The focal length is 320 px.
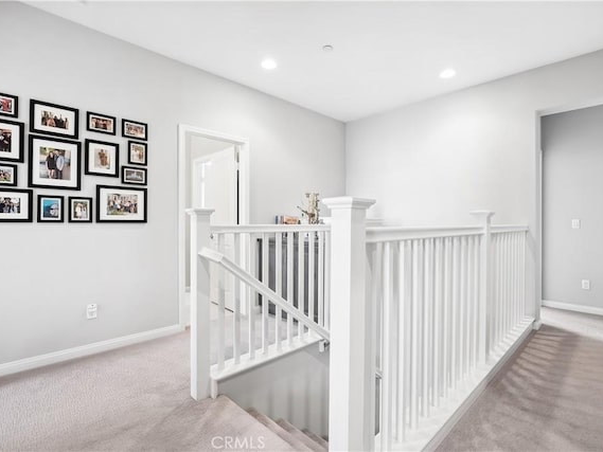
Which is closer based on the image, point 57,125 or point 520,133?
point 57,125

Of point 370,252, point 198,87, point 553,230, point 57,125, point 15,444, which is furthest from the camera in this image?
point 553,230

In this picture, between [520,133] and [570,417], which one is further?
[520,133]

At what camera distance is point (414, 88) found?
3687 millimetres

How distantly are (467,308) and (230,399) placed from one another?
5.07ft

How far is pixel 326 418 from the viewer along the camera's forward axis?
8.66 ft

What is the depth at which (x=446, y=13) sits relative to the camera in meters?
2.37

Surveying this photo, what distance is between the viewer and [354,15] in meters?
2.41

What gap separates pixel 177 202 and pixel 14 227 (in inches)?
46.7

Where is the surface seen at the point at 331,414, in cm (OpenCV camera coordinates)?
(11, 67, 115)

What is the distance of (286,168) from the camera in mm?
4114

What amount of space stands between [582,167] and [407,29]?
9.19 ft

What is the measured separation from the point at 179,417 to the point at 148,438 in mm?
182

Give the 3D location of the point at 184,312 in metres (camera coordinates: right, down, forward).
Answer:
(-1.15, 0.86, 3.22)

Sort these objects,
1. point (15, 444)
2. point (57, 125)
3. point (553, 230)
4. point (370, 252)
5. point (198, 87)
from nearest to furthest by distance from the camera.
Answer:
point (370, 252) → point (15, 444) → point (57, 125) → point (198, 87) → point (553, 230)

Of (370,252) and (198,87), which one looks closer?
(370,252)

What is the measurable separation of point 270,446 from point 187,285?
3.73 meters

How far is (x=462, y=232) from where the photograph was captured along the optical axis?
5.99ft

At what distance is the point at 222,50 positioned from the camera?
9.58 feet

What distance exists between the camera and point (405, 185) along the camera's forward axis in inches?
168

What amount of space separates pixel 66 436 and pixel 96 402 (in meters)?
0.29

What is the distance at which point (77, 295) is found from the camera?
2.57 m

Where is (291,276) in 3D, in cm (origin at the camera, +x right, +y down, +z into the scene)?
(-8, 42, 267)
